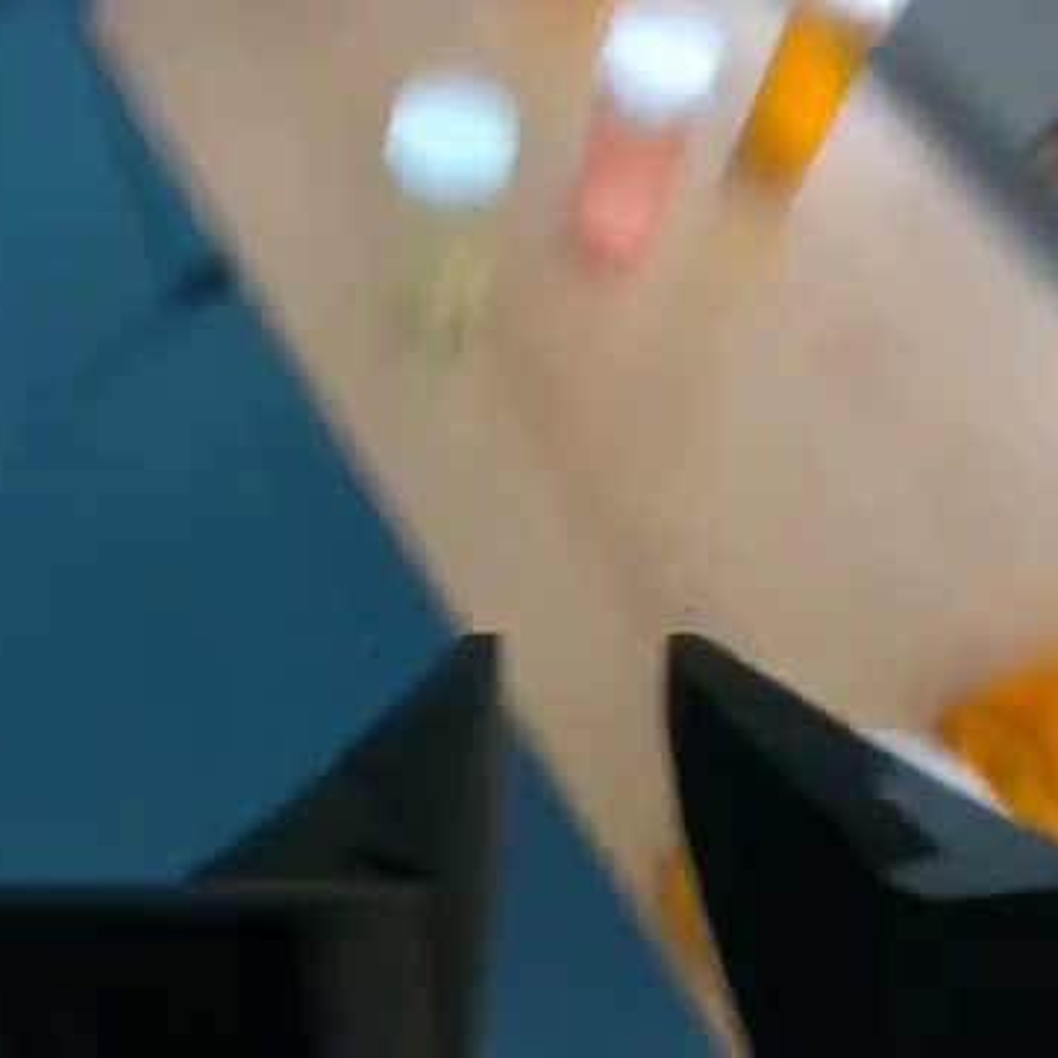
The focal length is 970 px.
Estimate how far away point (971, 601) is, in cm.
23.5
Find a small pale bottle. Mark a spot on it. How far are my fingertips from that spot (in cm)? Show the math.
Where the fingertips would meet: at (608, 691), depth ≈ 10.9 cm
Small pale bottle: at (659, 57), depth ≈ 21.0 cm
Forward = object depth − fingertip depth = 21.0 − 10.9 = 10.1 cm
Right of the fingertips ≈ 2.1 cm
Down from the fingertips ≈ -12.2 cm
Straight-line distance = √(forward² + right² + down²) = √(10.1² + 2.1² + (-12.2)²) = 16.0 cm
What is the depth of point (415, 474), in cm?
23.5
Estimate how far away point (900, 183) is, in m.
0.285
